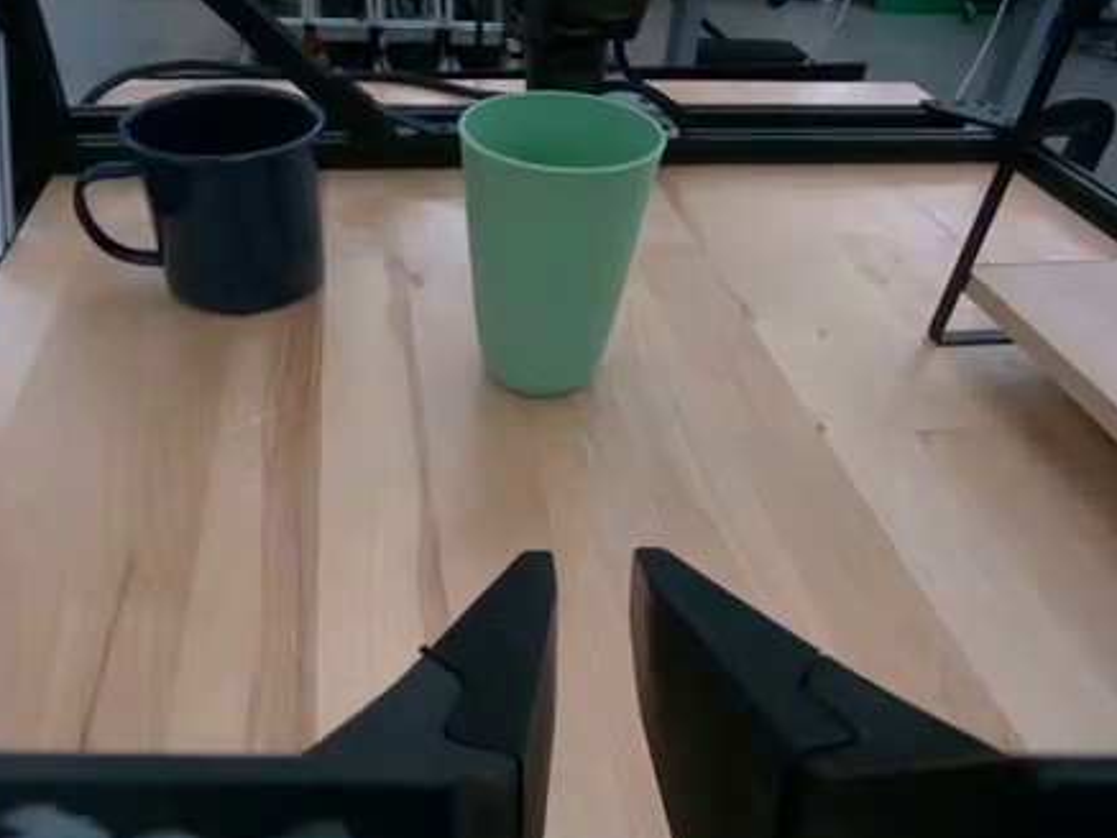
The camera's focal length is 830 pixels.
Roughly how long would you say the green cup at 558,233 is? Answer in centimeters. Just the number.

13.6

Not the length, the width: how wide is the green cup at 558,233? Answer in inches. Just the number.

2.8

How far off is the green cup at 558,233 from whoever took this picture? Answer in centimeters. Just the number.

33.1

